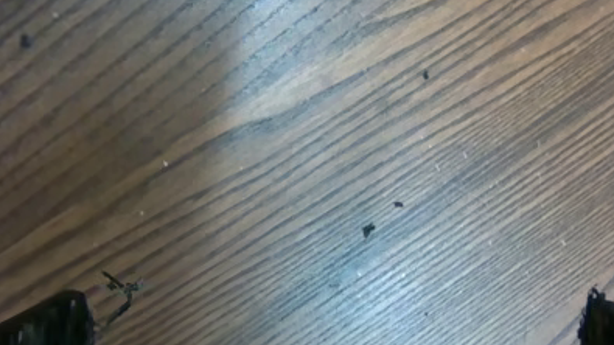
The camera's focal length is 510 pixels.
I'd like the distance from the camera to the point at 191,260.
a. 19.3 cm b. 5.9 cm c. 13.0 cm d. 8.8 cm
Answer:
a.
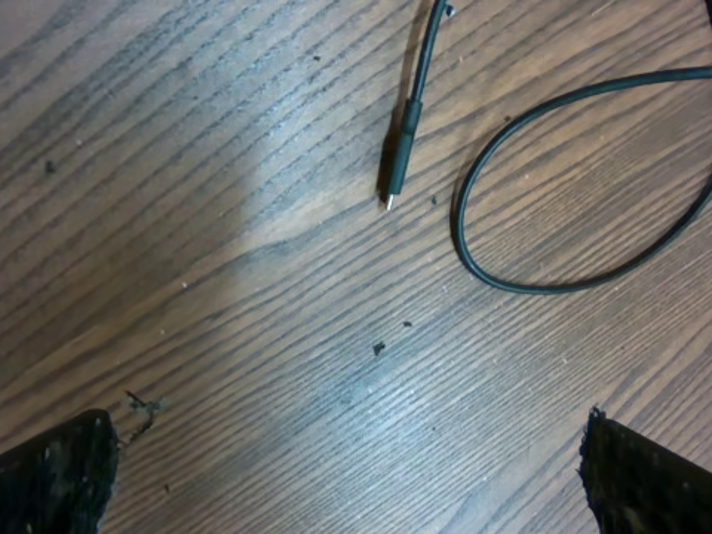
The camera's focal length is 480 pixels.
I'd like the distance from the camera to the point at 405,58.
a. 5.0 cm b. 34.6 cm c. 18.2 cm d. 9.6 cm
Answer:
c.
